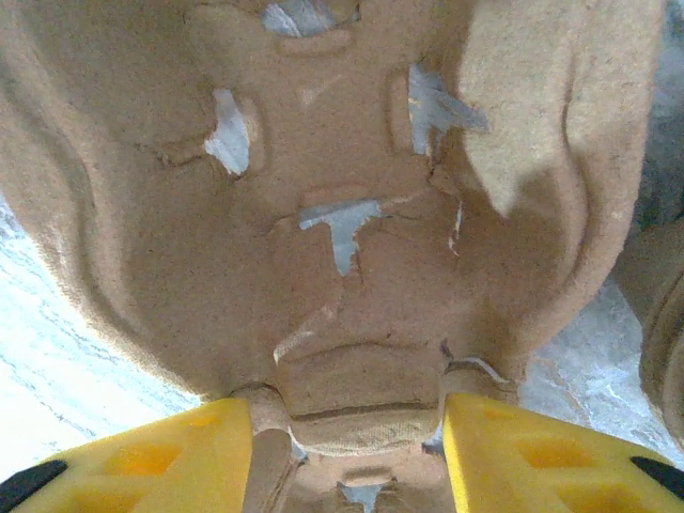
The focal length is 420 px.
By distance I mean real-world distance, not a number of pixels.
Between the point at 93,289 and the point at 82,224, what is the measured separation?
12 mm

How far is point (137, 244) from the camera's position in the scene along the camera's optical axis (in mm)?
78

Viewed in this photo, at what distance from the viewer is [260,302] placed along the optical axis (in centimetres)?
9.8

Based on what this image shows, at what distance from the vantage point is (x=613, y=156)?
6.8 centimetres

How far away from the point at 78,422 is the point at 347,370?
110mm

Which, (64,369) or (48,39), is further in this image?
(64,369)

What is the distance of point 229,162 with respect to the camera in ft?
0.361

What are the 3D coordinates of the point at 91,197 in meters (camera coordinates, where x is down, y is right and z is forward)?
(-0.010, -0.042, 0.069)

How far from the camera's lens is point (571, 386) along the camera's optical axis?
0.488ft

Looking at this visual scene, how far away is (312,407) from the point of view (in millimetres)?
90

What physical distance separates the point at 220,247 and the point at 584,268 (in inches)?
3.03

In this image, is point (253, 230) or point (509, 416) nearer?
point (509, 416)

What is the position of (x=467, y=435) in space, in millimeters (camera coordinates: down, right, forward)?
(33, 23, 78)

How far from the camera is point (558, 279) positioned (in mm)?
79

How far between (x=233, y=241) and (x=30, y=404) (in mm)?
100

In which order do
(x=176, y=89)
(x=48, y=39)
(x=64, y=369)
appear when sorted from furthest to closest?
1. (x=64, y=369)
2. (x=176, y=89)
3. (x=48, y=39)

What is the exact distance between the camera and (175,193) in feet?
0.284
